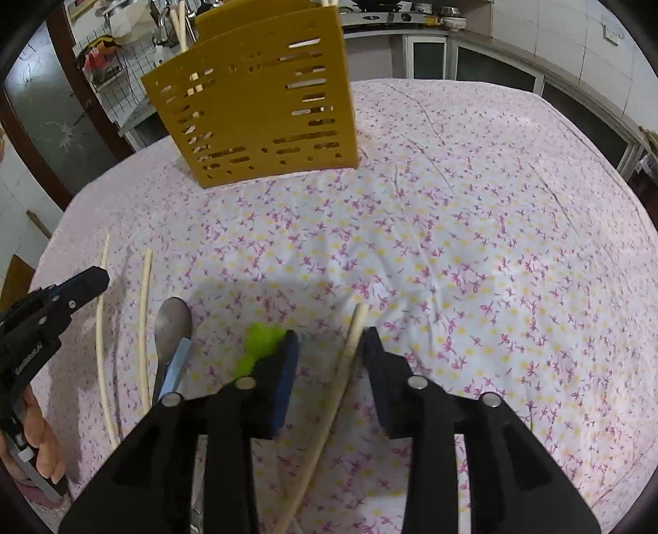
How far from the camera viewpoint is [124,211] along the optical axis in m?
0.227

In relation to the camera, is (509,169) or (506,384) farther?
(509,169)

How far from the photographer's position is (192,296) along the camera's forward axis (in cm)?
15.1

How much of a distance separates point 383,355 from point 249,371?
6.4cm

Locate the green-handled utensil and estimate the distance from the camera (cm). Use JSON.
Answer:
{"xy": [257, 341], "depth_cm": 11.3}

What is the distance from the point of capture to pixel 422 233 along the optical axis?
146 millimetres

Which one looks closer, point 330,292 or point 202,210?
point 330,292

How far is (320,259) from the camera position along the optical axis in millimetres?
149

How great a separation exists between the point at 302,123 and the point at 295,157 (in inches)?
1.22

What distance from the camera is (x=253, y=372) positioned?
0.272ft

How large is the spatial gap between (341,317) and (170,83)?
0.658 ft

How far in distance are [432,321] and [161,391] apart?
154mm

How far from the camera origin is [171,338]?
0.130 meters

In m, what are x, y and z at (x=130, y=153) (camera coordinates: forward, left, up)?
(0.990, 1.132, 0.663)

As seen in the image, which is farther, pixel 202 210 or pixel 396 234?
pixel 202 210

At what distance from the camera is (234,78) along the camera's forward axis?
124mm

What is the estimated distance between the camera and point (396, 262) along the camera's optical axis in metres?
0.139

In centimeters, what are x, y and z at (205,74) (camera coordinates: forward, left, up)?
(11.8, 8.5, 13.3)
